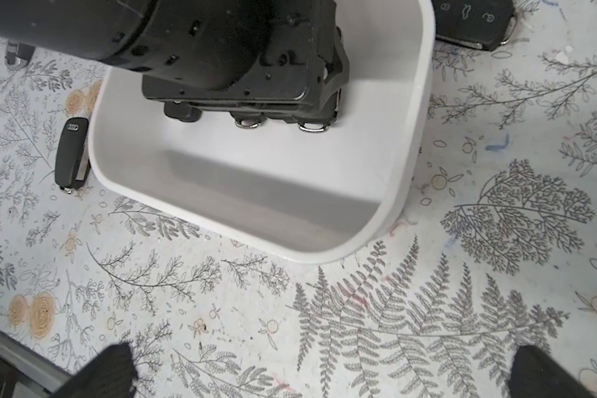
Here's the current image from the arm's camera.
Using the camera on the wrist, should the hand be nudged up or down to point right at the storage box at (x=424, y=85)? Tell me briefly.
Up, in the image.
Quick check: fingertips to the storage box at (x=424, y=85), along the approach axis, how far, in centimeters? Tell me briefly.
12.1 cm or so.
